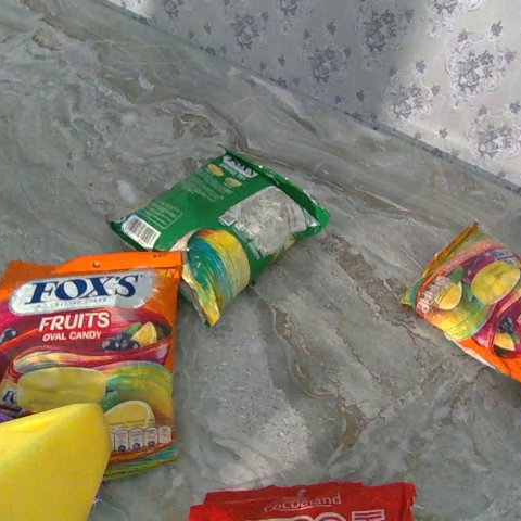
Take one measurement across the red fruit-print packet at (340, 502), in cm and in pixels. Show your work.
True span ≈ 10.5 cm
Opposite edges: (225, 502), (413, 502)
Span in the image = 413 − 225 = 188 px
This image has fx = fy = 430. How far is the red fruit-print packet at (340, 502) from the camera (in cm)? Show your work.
Depth = focal length × true span ÷ span in the image = 430 × 10.5 ÷ 188 = 24.0 cm
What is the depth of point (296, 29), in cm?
52.0
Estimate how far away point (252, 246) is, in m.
0.347
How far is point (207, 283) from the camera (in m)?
0.323
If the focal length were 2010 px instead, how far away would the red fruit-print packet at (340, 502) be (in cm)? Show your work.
Depth = focal length × true span ÷ span in the image = 2010 × 10.5 ÷ 188 = 112.3 cm
